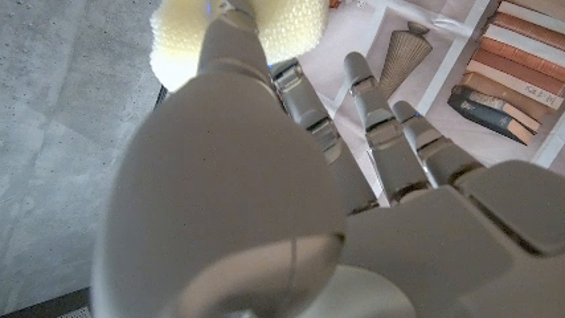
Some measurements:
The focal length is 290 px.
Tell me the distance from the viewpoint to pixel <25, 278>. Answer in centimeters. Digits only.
120.3
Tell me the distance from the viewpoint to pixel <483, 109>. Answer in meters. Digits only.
0.385
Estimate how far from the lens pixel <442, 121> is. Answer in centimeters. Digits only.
42.3
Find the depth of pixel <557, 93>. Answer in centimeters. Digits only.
33.1
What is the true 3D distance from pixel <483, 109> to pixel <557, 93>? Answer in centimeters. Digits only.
8.7
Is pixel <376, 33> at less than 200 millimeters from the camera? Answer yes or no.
No.
